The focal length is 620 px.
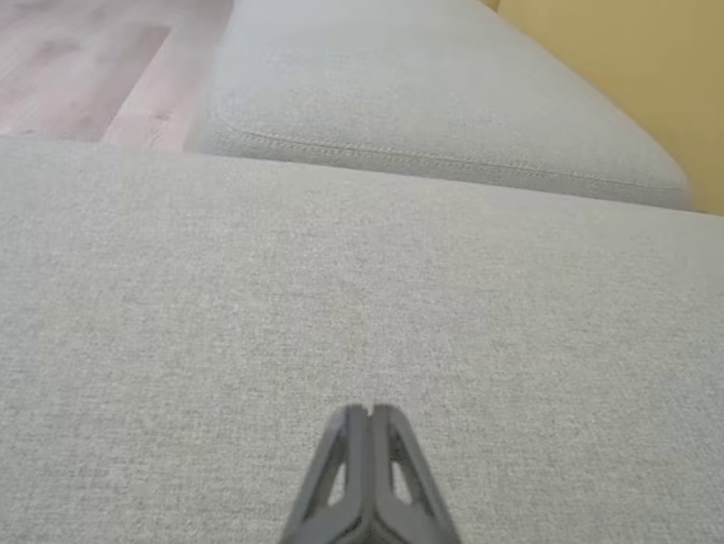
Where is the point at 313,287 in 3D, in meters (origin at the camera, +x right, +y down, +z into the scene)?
(-0.023, 0.008, 0.302)

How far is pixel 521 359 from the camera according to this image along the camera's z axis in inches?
10.82

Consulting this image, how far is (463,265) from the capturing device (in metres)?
0.341

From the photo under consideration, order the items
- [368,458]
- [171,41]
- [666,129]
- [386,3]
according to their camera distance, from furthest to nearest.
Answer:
1. [171,41]
2. [386,3]
3. [666,129]
4. [368,458]

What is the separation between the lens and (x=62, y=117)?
1.451 meters

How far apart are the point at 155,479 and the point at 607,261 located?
286 mm

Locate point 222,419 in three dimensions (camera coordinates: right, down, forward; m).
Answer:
(-0.051, 0.054, 0.223)

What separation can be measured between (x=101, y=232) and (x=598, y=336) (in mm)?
255

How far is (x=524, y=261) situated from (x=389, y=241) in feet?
0.251

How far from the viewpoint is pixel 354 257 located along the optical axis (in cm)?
33.2

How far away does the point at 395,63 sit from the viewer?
761 mm

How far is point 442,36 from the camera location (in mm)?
933

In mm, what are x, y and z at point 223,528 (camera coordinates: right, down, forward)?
(-44, 80, 186)

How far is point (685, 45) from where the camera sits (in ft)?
2.723

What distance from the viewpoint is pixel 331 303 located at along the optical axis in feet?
0.956

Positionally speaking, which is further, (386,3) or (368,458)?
(386,3)

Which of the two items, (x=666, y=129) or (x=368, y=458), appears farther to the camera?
(x=666, y=129)

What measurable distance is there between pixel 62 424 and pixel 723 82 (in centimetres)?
80.1

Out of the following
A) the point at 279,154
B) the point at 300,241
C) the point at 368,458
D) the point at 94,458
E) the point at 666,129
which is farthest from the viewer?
the point at 666,129

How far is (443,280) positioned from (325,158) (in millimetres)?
321

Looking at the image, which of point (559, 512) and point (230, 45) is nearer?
point (559, 512)

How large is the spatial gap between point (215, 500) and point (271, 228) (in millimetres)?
184

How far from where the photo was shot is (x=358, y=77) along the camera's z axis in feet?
2.335
